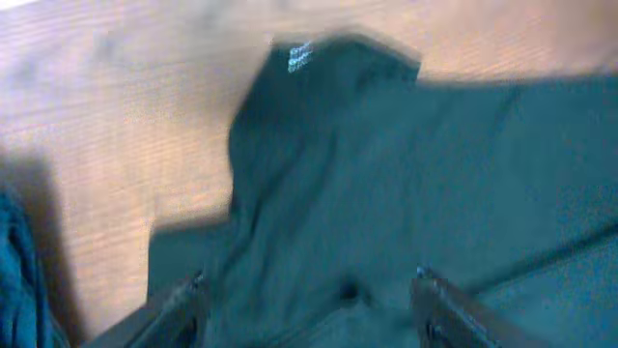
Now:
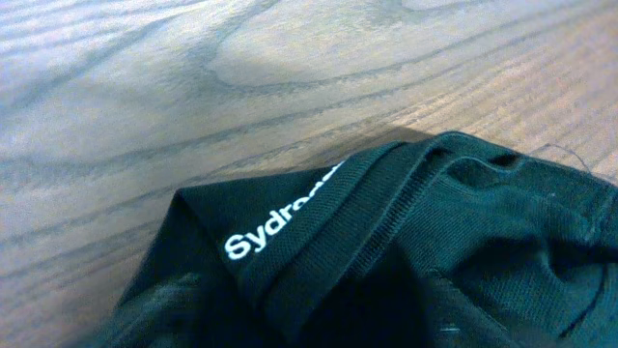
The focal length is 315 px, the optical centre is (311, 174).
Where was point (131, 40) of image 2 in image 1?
out of view
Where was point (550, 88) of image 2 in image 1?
[418, 23]
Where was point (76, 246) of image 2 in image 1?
[242, 59]
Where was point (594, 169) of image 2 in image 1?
[420, 57]
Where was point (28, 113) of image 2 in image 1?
[220, 14]
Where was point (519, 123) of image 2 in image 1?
[398, 36]
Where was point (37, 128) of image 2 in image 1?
[224, 20]
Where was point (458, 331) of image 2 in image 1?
on the gripper
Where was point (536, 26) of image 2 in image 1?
out of view
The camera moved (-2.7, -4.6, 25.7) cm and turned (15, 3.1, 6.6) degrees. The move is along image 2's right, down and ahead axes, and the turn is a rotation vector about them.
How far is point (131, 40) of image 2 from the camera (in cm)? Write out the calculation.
Same point in image 1: out of view, so can't triangulate
Estimated depth ≈ 14.0 cm
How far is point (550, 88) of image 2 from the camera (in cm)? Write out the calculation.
Same point in image 1: (418, 23)
Lens distortion: small
Without the rotation = (418, 23) rotated by (-15, -3.1, -6.6) degrees = (379, 107)
Shift in x = 379 − 550 = -171 px
Pixels from centre = 379 − 311 = 68 px
Depth = (focal length × move right − pixels from centre × move ahead) / shift = (315 × (-2.7) − 68 × 25.7) / (-171) = (-850.5 − 1747.6) / (-171) = -2598.1 / (-171) = 15.2 cm
